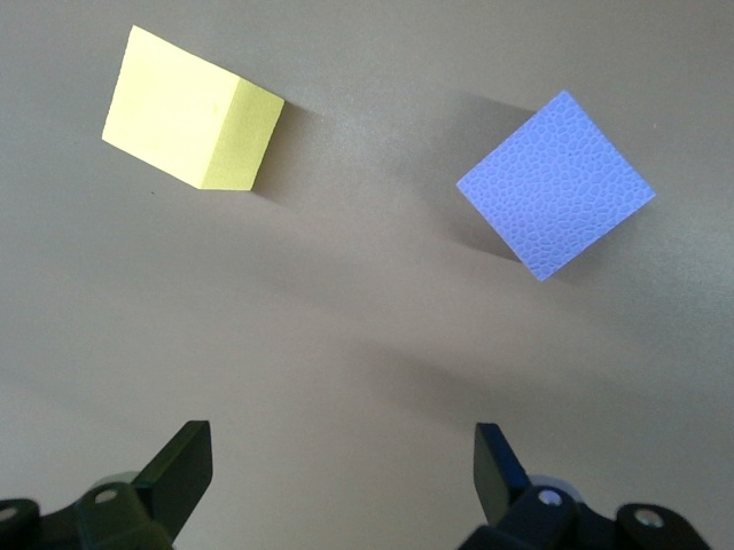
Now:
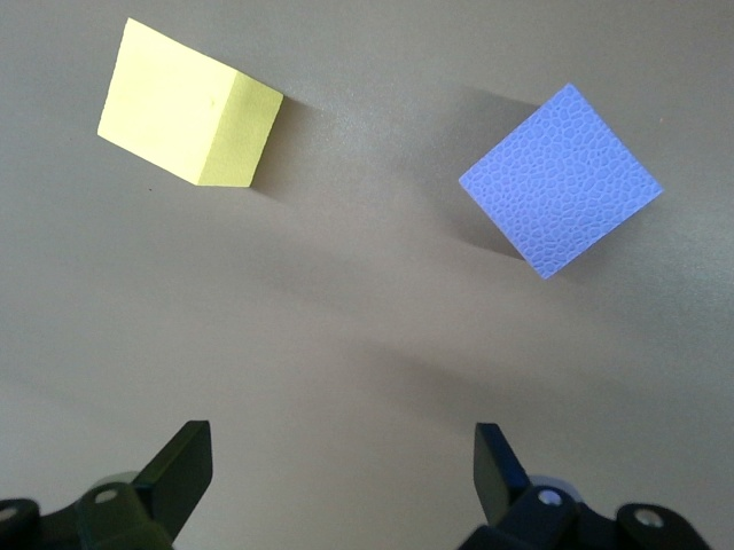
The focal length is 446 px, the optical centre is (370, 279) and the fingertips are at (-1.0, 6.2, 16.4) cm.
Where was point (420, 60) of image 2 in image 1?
[419, 66]
